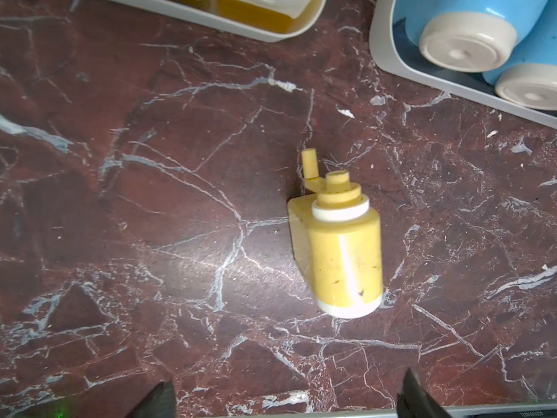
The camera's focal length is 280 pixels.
Are the gripper fingertips closer than 4.2cm to the sharpener seen at 344,251?
Options: Yes | No
No
